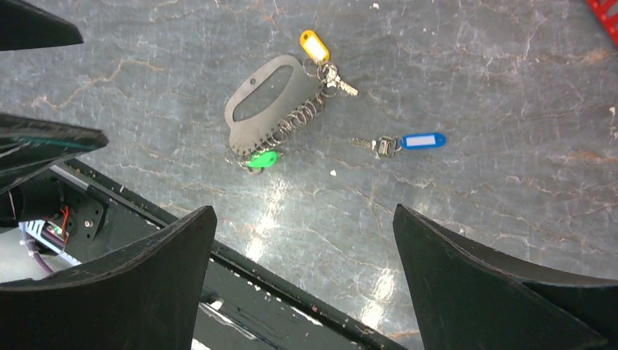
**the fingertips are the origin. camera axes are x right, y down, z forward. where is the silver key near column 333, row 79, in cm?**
(3.3, -13.4, 23.1)

